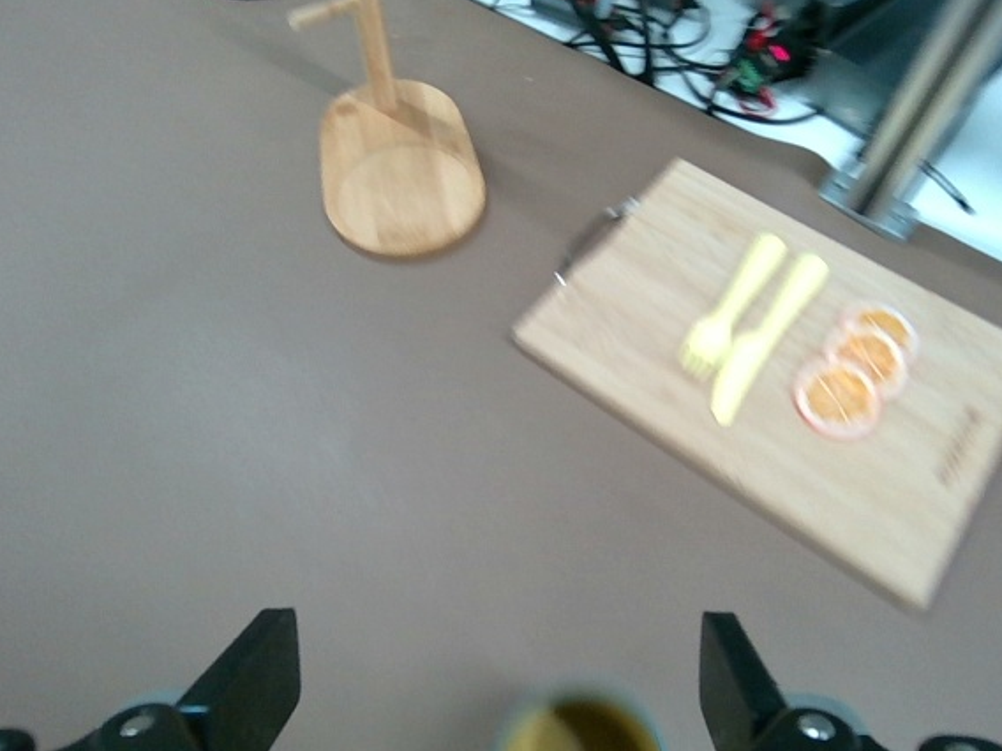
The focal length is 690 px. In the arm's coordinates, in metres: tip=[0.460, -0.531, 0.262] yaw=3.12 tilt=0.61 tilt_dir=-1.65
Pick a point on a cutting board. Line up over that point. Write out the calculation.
Cutting board: pixel (889, 492)
Spot straight below the gripper: (512, 729)
Gap right in the image ≈ 0.254 m
Gap up in the image ≈ 0.139 m
Image right, in the arm's axes = (cos(yaw), sin(yaw)) = (cos(3.12), sin(3.12)) = (-1.000, 0.022)
Image up, in the arm's axes = (-sin(yaw), cos(yaw)) = (-0.022, -1.000)
Move = gap right × image right + gap up × image up = 0.254 × (-1.000, 0.022) + 0.139 × (-0.022, -1.000) = (-0.257, -0.133) m
New position = tip + move = (0.460, -0.531) + (-0.257, -0.133) = (0.203, -0.664) m
Length of the move = √((-0.257)² + (-0.133)²) = 0.289 m
Lined up before moving (within 0.02 m)? 0.289 ≥ 0.02, so no
